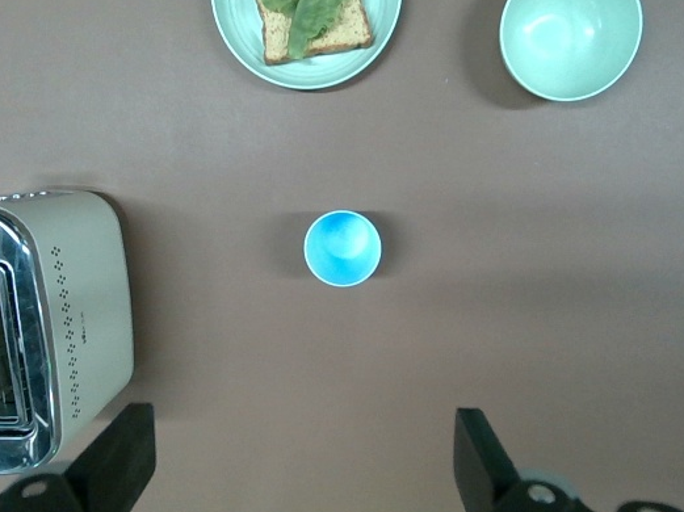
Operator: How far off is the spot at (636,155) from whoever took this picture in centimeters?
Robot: 55.6
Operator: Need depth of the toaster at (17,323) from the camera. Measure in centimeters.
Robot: 43.8
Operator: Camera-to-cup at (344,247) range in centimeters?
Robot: 58.4
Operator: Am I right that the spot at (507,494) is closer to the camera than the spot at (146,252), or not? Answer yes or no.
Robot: Yes.
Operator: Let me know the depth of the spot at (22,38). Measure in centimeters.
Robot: 55.9
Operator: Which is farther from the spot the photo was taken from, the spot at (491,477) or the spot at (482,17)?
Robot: spot at (482,17)
